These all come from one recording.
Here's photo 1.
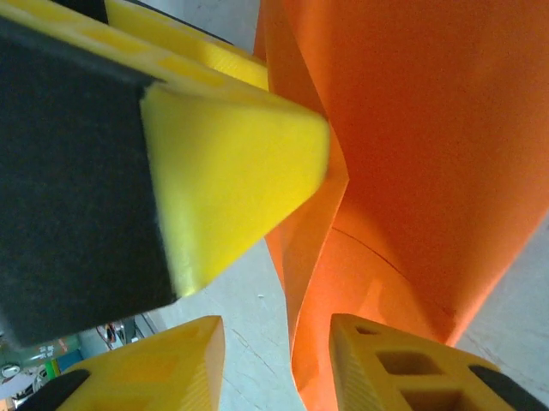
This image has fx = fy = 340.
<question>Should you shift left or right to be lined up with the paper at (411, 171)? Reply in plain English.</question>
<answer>Looks like right.</answer>
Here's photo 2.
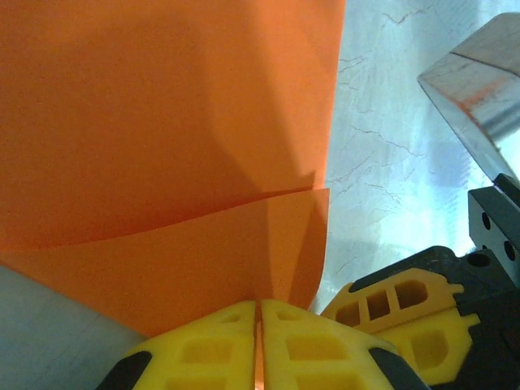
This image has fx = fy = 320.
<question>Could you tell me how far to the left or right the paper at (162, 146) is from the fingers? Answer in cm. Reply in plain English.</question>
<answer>2.1 cm to the left, approximately.</answer>
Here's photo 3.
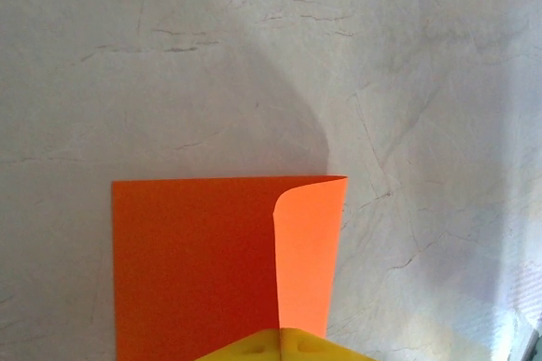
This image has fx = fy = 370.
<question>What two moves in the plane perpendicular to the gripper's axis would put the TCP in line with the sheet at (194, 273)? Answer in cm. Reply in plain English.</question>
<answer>About 2.7 cm to the left and 0.4 cm up.</answer>
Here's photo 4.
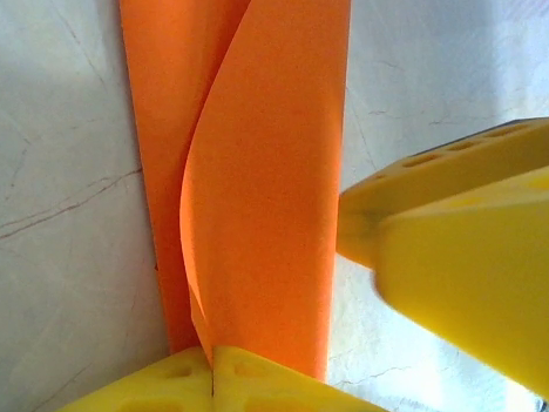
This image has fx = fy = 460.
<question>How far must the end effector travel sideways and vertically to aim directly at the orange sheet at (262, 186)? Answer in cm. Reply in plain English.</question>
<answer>Approximately 1.0 cm to the right and 3.3 cm up.</answer>
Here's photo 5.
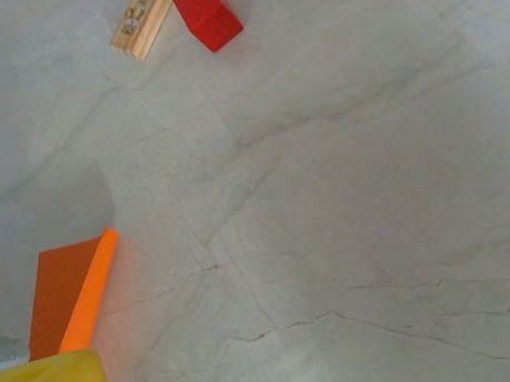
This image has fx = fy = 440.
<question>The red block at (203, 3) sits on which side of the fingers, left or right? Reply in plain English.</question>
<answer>My answer: left.</answer>
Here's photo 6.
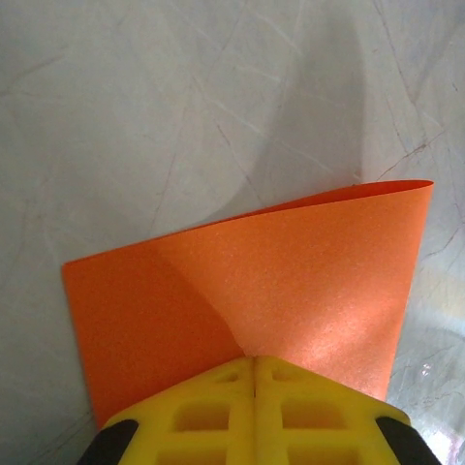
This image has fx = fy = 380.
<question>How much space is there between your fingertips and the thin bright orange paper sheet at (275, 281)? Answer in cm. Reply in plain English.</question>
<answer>It's 2.5 cm.</answer>
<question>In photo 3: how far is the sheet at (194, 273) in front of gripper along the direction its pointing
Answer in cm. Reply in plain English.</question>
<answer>The sheet at (194, 273) is 2.7 cm ahead.</answer>
